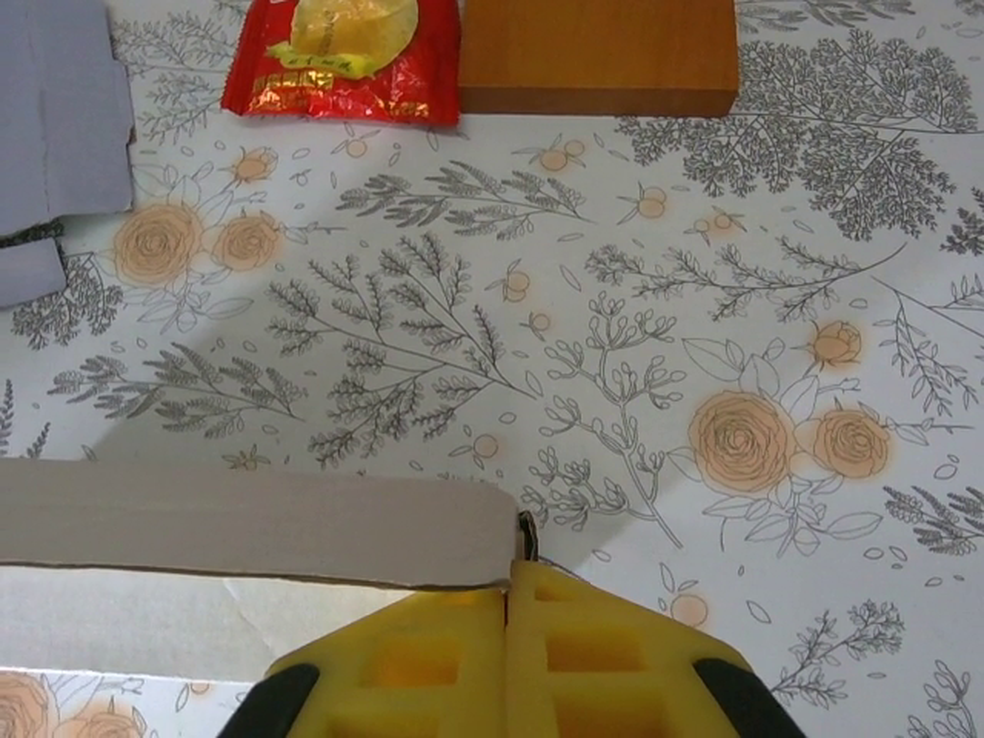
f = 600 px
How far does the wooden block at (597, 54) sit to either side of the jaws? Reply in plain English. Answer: The arm's lateral step to align the jaws with the wooden block at (597, 54) is 4.4cm to the right.
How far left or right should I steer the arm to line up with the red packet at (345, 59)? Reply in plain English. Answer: The horizontal offset in the image from the tool tip to the red packet at (345, 59) is 6.7cm to the left.
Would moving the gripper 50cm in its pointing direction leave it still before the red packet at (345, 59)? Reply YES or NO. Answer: NO
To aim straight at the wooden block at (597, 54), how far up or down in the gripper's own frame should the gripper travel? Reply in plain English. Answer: The vertical component of the wooden block at (597, 54)'s offset from the gripper axis, in the wrist image, is 8.6cm up.
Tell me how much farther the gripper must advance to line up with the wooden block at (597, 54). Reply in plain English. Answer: For the fingertips to be even with the wooden block at (597, 54), the arm must advance 22.2cm.
